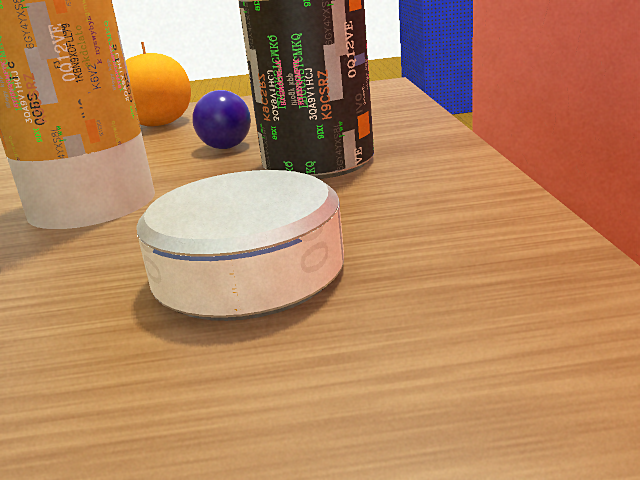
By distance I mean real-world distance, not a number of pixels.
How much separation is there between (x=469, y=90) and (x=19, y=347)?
3.013 meters

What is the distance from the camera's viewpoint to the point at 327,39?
34.5 cm

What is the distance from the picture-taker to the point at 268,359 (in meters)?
0.214

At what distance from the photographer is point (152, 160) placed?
45.6 cm

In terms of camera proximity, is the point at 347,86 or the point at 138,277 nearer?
the point at 138,277

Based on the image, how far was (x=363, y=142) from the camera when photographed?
1.254 ft

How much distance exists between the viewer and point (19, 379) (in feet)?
0.716

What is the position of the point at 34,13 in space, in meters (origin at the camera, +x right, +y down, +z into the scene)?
(-0.139, -0.110, 0.301)

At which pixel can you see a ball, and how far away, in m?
[221,119], 0.437 m

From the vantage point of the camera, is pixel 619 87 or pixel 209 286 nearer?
pixel 209 286

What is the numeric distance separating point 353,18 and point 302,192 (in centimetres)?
14.1

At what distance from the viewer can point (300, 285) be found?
0.238 metres

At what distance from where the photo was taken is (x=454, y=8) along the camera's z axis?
2861 mm

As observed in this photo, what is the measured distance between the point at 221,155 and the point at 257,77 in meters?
0.097

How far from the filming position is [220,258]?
22.4 centimetres

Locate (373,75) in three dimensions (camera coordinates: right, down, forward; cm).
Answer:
(36.5, -112.2, 422.5)

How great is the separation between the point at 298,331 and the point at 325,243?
0.037 m

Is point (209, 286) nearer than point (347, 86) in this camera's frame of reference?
Yes
